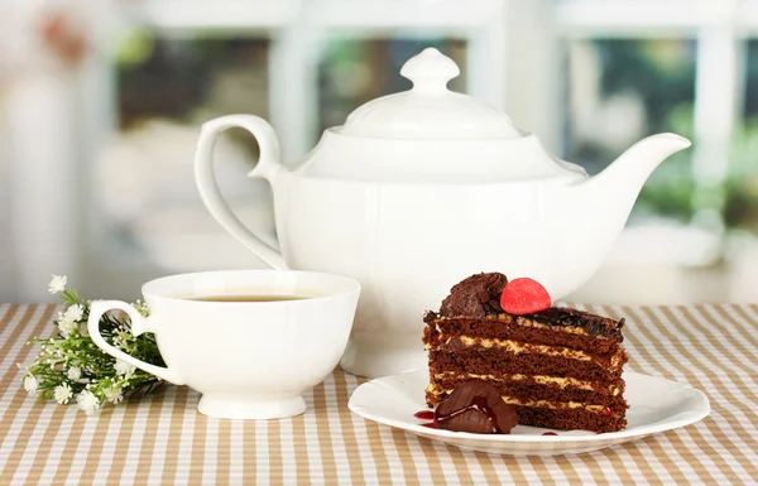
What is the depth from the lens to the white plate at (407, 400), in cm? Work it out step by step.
Edges: (349, 408), (711, 408)
Real span across the line of sight ≈ 16.5 cm
Span in pixels = 711 - 349 = 362 px
Focal length ≈ 2070 px
Distance from the camera = focal length * real span / span in pixels = 2070 * 16.5 / 362 = 94.4 cm
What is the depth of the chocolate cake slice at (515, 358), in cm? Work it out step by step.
Edges: (426, 352), (626, 353)
Real span across the line of sight ≈ 9.2 cm
Span in pixels = sqrt((626 - 426)^2 + (353 - 352)^2) = 200 px
Distance from the camera = focal length * real span / span in pixels = 2070 * 9.2 / 200 = 95.2 cm
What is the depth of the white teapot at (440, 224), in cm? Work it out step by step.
Edges: (274, 267), (676, 134)
Real span across the line of sight ≈ 21.0 cm
Span in pixels = sqrt((676 - 274)^2 + (267 - 134)^2) = 423 px
Distance from the camera = focal length * real span / span in pixels = 2070 * 21.0 / 423 = 102.8 cm
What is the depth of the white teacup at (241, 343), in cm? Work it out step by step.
Edges: (86, 323), (352, 323)
Real span across the line of sight ≈ 12.3 cm
Span in pixels = 352 - 86 = 266 px
Distance from the camera = focal length * real span / span in pixels = 2070 * 12.3 / 266 = 95.7 cm
